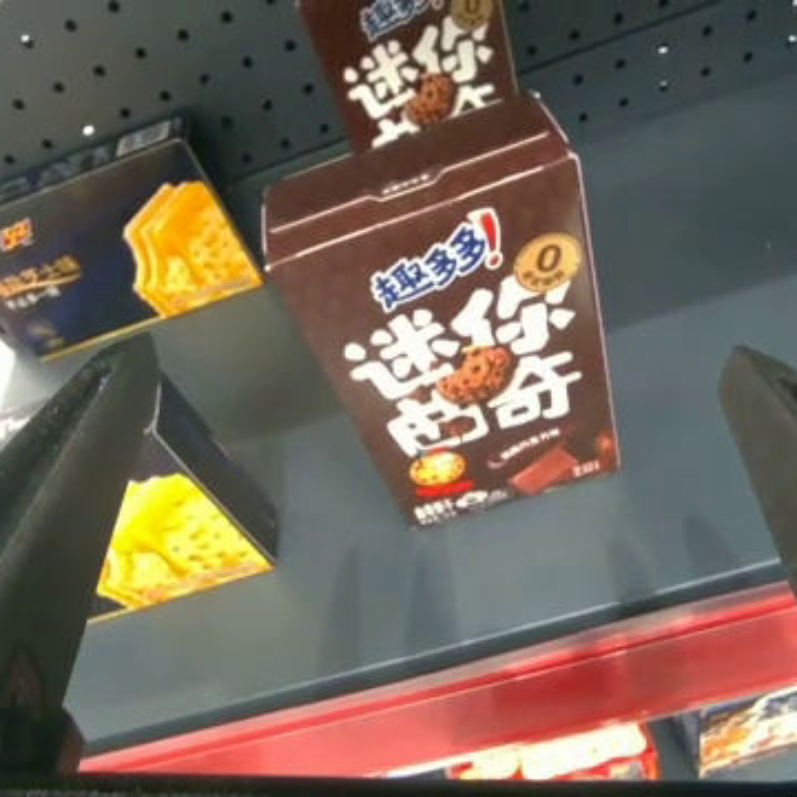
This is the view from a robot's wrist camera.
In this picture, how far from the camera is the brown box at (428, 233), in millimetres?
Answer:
200 mm
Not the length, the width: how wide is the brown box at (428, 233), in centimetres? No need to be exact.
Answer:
9 cm
